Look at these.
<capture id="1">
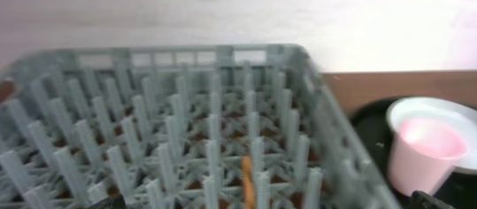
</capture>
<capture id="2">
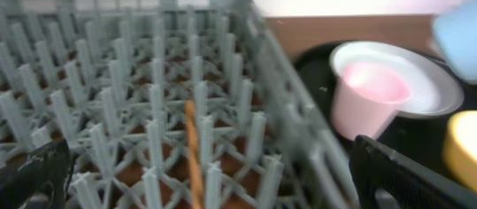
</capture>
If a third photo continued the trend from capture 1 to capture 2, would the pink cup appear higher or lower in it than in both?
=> higher
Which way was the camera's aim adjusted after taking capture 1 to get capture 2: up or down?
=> down
